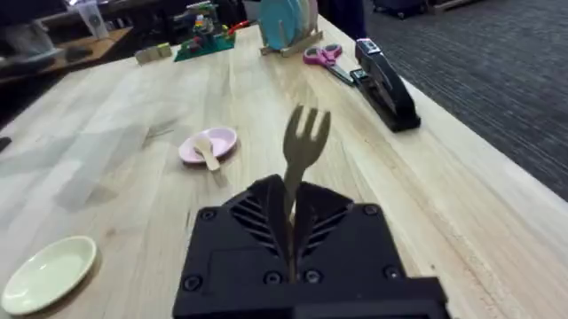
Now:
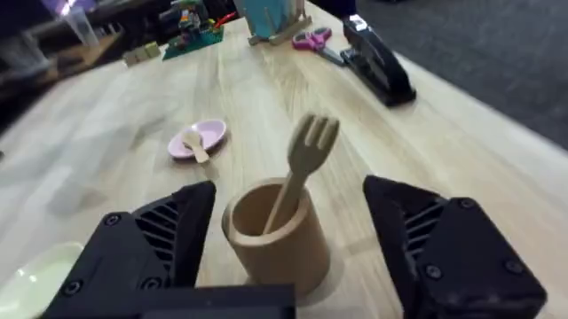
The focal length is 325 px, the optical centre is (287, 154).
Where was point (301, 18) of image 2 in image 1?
[313, 32]
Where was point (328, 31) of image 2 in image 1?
[339, 49]
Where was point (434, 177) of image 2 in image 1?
[433, 205]
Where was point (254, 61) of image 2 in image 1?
[265, 72]
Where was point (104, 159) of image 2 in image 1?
[113, 157]
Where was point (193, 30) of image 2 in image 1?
[206, 34]
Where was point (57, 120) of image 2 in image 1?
[66, 111]
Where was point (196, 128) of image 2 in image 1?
[207, 134]
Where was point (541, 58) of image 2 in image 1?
[541, 88]
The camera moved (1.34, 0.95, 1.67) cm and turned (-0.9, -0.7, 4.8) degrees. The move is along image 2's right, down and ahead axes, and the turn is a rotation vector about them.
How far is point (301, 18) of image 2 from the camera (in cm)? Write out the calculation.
Match in image 1: (313, 32)
Lens distortion: small
Corrected for the turn = (313, 32) rotated by (0.9, 0.7, -4.8) degrees = (307, 24)
Parallax in x = 307 − 301 = 6 px, too small to triangulate
Depth ≈ 71.0 cm
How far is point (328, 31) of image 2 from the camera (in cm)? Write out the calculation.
Match in image 1: (339, 49)
Lens distortion: small
Corrected for the turn = (339, 49) rotated by (0.9, 0.7, -4.8) degrees = (334, 39)
Parallax in y = 39 − 31 = 8 px, too small to triangulate
Depth ≈ 60.7 cm
